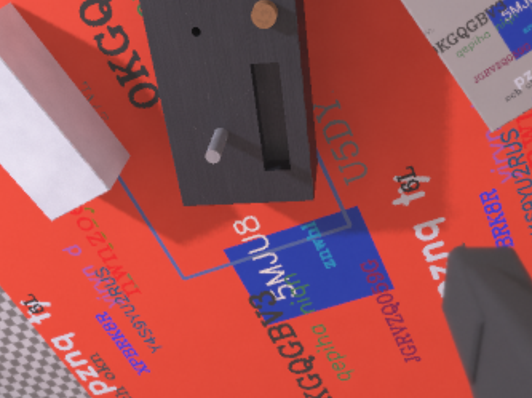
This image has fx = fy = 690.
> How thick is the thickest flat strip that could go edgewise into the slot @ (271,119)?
0.6 inches
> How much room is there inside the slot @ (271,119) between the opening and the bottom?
0.5 inches
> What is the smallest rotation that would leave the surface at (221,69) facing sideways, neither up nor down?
90 deg
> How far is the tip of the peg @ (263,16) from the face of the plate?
0.3 inches
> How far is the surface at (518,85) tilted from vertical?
90 deg
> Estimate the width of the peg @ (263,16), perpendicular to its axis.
0.5 inches
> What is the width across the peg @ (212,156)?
0.3 inches
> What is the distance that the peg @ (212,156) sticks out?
1.1 inches
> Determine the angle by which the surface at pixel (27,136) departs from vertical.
90 deg
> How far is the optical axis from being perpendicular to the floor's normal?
58 deg
